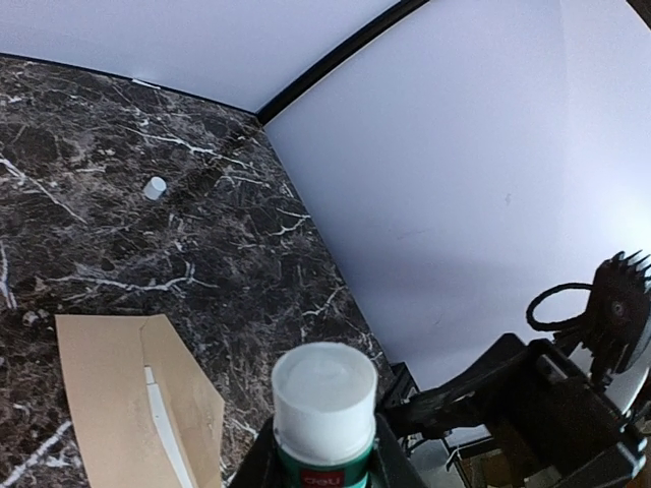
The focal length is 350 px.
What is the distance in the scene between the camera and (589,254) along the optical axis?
57.2 cm

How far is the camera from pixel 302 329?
1.838 ft

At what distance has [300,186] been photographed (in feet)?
2.889

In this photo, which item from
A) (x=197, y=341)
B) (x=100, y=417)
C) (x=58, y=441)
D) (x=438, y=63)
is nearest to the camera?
(x=58, y=441)

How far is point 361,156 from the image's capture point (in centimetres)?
79.8

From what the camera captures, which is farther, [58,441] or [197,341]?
[197,341]

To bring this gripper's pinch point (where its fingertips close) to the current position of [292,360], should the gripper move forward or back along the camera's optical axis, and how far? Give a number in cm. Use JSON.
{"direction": "back", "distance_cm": 2.5}

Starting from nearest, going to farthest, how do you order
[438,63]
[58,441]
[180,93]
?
[58,441] → [180,93] → [438,63]

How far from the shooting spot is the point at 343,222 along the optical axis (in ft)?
2.746

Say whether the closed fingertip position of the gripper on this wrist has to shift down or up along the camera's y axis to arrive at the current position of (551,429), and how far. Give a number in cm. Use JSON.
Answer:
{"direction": "down", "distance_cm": 4.9}

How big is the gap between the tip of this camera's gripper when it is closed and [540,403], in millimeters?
150

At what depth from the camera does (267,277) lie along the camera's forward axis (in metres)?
0.556

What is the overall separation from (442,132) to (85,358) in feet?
2.438

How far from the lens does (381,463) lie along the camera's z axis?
0.067m

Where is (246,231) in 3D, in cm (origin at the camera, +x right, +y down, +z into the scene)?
(-11.6, -2.4, 57.3)

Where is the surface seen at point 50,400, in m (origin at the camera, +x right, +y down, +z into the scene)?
(-0.230, 0.133, 0.220)

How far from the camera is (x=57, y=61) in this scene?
0.395 metres

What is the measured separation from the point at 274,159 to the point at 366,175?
217 mm

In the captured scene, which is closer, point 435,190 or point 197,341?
point 197,341

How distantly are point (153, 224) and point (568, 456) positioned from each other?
0.474 m

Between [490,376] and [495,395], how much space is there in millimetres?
29

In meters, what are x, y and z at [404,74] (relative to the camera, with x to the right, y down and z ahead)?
(0.202, -0.394, 0.724)

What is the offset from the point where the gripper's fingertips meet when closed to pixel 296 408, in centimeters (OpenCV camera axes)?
(-0.6, -2.4, -3.4)

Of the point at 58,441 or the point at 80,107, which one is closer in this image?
the point at 58,441

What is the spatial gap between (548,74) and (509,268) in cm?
43.2

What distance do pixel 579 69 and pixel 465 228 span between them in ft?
1.473

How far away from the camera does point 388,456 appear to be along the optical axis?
69 mm
